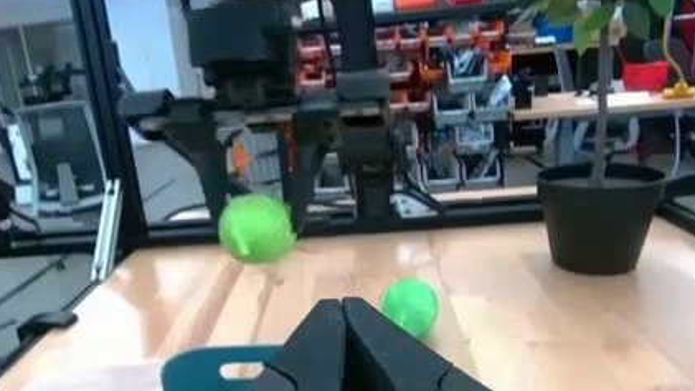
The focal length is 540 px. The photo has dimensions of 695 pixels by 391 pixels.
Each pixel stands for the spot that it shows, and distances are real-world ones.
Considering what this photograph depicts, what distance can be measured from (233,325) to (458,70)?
1.925 metres

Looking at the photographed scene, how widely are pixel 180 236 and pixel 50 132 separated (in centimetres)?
293.2

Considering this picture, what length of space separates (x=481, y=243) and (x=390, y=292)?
0.248m

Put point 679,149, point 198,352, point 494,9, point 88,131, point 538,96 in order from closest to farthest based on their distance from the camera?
point 198,352 < point 494,9 < point 538,96 < point 88,131 < point 679,149

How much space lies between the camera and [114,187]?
2.346ft

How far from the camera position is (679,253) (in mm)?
612

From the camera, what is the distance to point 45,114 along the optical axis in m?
3.177

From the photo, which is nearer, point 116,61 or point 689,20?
point 116,61

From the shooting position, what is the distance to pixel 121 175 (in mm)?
722

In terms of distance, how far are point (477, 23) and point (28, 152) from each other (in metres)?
2.740

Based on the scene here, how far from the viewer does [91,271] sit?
66.4 cm

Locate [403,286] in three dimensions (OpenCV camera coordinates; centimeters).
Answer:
(4.8, 8.0, 47.3)

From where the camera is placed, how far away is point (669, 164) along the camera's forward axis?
11.452 ft

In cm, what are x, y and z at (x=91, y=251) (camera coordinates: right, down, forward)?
(-37.9, 8.2, 75.0)

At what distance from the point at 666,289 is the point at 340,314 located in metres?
0.535

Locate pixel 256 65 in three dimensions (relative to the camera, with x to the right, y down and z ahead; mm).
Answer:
(-57, -81, 333)

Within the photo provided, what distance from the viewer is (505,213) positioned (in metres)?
0.748

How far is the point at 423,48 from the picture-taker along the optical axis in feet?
7.407

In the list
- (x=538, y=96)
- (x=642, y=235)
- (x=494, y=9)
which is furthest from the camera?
(x=538, y=96)

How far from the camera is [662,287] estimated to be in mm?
537

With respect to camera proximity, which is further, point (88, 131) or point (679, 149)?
point (679, 149)

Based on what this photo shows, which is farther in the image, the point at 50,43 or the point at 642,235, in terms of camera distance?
the point at 50,43

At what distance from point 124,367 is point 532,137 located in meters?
3.608
